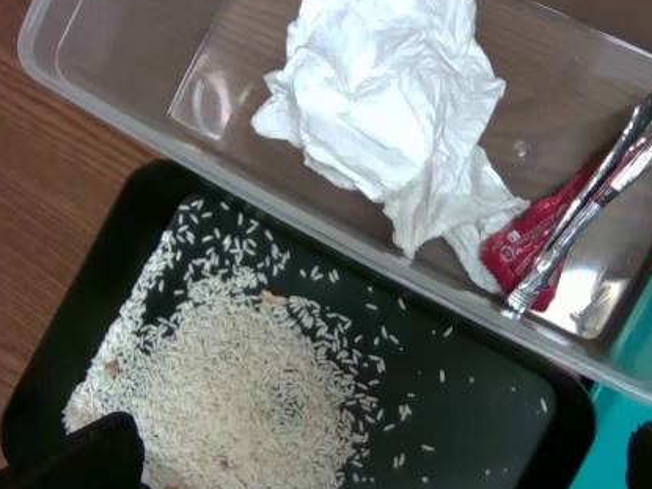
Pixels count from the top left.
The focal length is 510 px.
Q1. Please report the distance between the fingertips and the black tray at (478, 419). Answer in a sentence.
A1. The gap from the gripper tips to the black tray at (478, 419) is around 19.8 centimetres.

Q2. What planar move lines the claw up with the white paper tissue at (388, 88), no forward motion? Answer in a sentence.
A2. Centering the claw on the white paper tissue at (388, 88) means moving it 0.1 centimetres to the right and 3.6 centimetres up.

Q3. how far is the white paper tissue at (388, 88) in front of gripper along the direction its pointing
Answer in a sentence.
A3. Only counting the approach direction, the white paper tissue at (388, 88) is forward of the fingertip plane by 20.9 centimetres.

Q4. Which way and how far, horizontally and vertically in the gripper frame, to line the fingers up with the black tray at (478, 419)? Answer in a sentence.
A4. The in-plane displacement from the gripper axis to the black tray at (478, 419) amounts to 5.0 centimetres to the right and 12.8 centimetres down.

